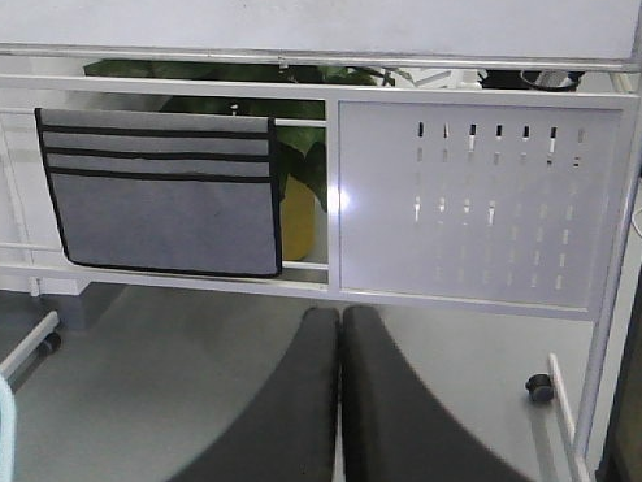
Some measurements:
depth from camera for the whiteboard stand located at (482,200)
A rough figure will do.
Roughly 40 inches from the viewpoint.
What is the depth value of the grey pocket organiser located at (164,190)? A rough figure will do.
43 inches.
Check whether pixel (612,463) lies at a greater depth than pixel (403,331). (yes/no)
no
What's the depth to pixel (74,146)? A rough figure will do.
Roughly 43 inches.
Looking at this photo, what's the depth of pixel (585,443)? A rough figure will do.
Maybe 46 inches.
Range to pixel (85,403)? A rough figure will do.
I'd say 56 inches.
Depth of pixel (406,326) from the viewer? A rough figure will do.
It's roughly 67 inches from the lens.
